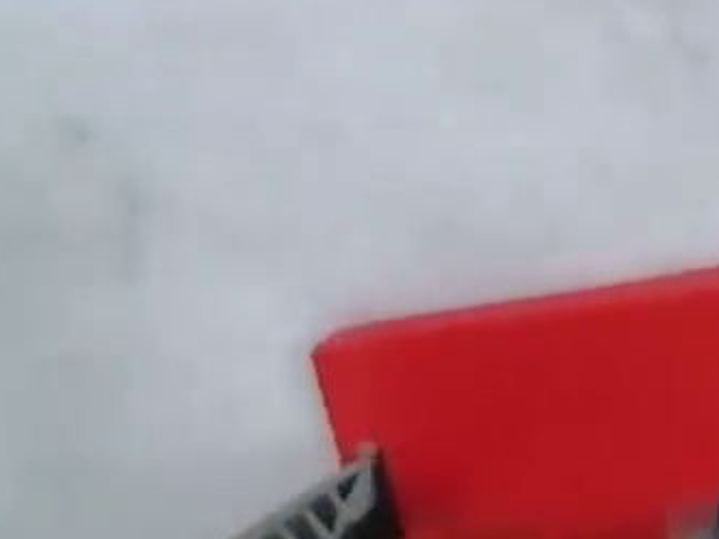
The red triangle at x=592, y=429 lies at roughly 11 centimetres from the camera.
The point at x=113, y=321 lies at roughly 13 centimetres from the camera.
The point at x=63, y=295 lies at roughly 13 centimetres from the camera.
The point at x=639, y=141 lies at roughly 11 centimetres from the camera.
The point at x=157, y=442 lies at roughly 13 centimetres from the camera.
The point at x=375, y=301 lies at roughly 12 centimetres from the camera.
